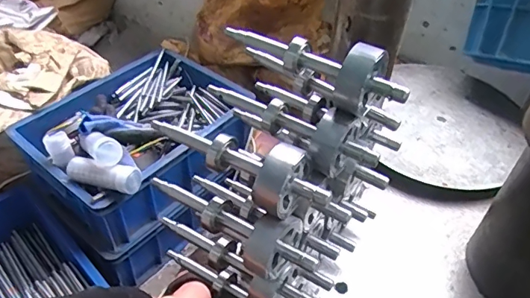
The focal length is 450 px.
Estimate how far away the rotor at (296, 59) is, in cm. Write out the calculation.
Edge pixels: (224, 30), (408, 96)
True span ≈ 15.4 cm
Span in the image = √((408 − 224)² + (96 − 30)²) = 195 px
Distance = focal length × true span ÷ span in the image = 450 × 15.4 ÷ 195 = 35.5 cm
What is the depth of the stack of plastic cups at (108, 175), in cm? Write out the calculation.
Edge pixels: (66, 169), (141, 182)
True span ≈ 12.4 cm
Span in the image = √((141 − 66)² + (182 − 169)²) = 76 px
Distance = focal length × true span ÷ span in the image = 450 × 12.4 ÷ 76 = 73.4 cm
